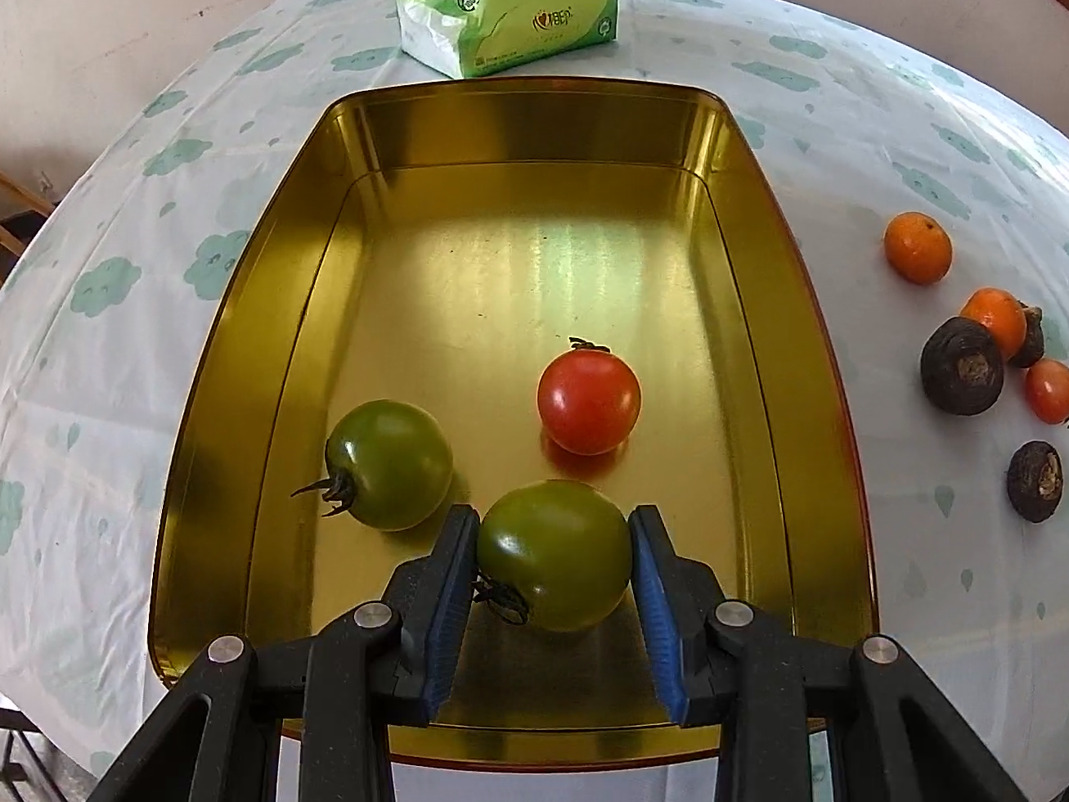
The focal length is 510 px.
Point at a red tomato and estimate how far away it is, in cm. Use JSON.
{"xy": [587, 397], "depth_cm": 14.2}
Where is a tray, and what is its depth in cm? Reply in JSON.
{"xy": [446, 231], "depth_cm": 20.7}
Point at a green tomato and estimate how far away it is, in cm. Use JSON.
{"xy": [555, 541], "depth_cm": 10.6}
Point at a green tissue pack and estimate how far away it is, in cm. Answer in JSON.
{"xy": [487, 5], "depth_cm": 24.0}
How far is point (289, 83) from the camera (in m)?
0.296
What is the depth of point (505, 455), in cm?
16.1
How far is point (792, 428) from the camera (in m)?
0.146
